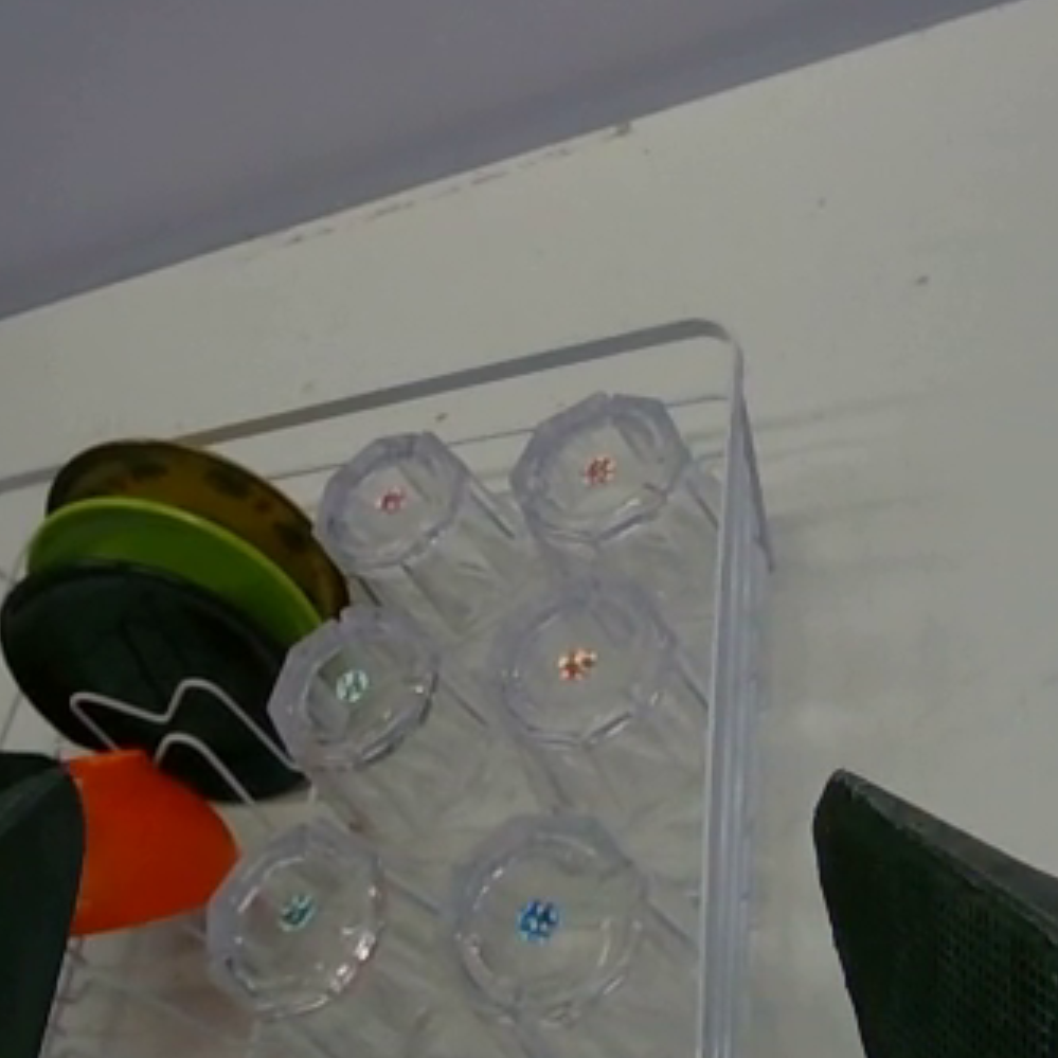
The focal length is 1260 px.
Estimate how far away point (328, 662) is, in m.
0.452
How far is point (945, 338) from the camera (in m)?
0.541
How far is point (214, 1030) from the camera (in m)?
0.524
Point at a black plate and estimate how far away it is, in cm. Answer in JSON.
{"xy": [119, 630], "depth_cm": 51.6}
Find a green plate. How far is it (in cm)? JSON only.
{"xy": [119, 529], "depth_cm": 50.5}
